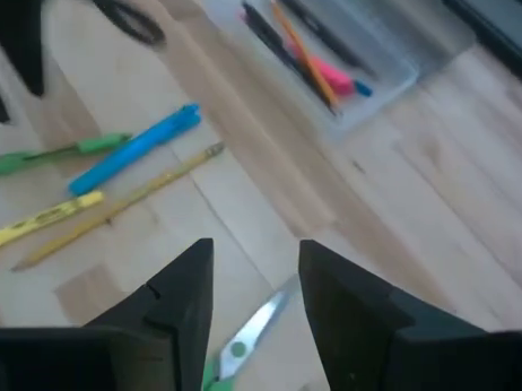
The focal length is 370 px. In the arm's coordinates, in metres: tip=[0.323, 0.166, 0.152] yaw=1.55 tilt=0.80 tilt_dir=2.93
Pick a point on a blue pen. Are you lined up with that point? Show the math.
Blue pen: pixel (184, 119)
Going straight down, the gripper lands at: (188, 310)
Error right in the image ~ -0.010 m
Error up in the image ~ 0.161 m
Image right, in the arm's axes = (cos(yaw), sin(yaw)) = (cos(1.55), sin(1.55)) = (0.021, 1.000)
Image up, in the arm's axes = (-sin(yaw), cos(yaw)) = (-1.000, 0.021)
Move = error right * image right + error up * image up = -0.010 * (0.021, 1.000) + 0.161 * (-1.000, 0.021) = (-0.161, -0.007) m
Goal = tip + move = (0.323, 0.166) + (-0.161, -0.007) = (0.162, 0.159) m
Distance to move = sqrt((-0.161)**2 + (-0.007)**2) = 0.161 m
Lined up (within 0.02 m)? 0.161 >= 0.02, so no
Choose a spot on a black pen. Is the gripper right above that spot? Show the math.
Black pen: pixel (290, 1)
Going straight down, the gripper lands at: (188, 310)
Error right in the image ~ 0.107 m
Error up in the image ~ 0.349 m
Image right, in the arm's axes = (cos(yaw), sin(yaw)) = (cos(1.55), sin(1.55)) = (0.021, 1.000)
Image up, in the arm's axes = (-sin(yaw), cos(yaw)) = (-1.000, 0.021)
Move = error right * image right + error up * image up = 0.107 * (0.021, 1.000) + 0.349 * (-1.000, 0.021) = (-0.347, 0.114) m
Goal = tip + move = (0.323, 0.166) + (-0.347, 0.114) = (-0.024, 0.280) m
Distance to move = sqrt((-0.347)**2 + 0.114**2) = 0.365 m
Lined up (within 0.02 m)? 0.365 >= 0.02, so no
